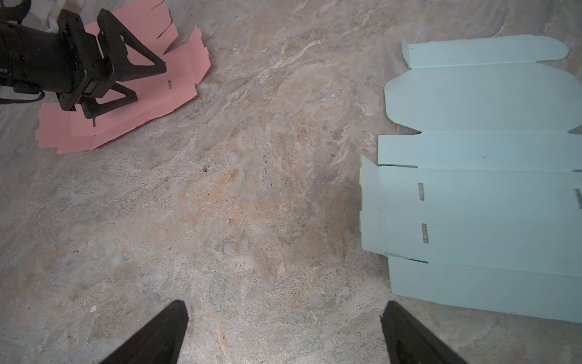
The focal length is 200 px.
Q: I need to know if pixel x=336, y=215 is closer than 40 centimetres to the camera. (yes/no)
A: Yes
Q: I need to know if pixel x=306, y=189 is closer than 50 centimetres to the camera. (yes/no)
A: Yes
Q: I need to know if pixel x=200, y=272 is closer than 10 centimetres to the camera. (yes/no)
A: No
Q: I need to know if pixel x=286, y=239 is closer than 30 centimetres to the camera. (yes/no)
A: Yes
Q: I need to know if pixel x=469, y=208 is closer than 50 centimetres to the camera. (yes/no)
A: Yes
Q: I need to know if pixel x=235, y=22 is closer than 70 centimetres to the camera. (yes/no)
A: Yes
